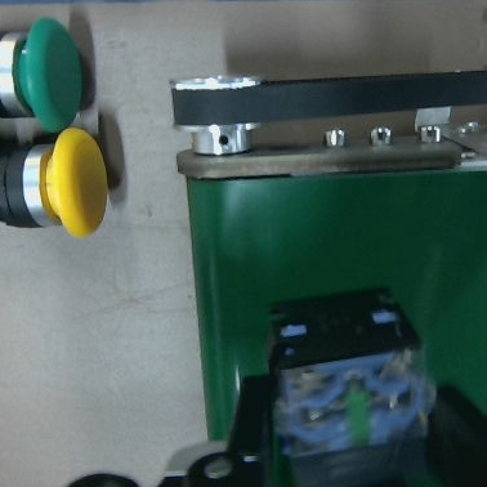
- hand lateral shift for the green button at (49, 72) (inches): left 4
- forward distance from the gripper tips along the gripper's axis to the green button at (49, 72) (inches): 2
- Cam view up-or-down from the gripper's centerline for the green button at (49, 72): up
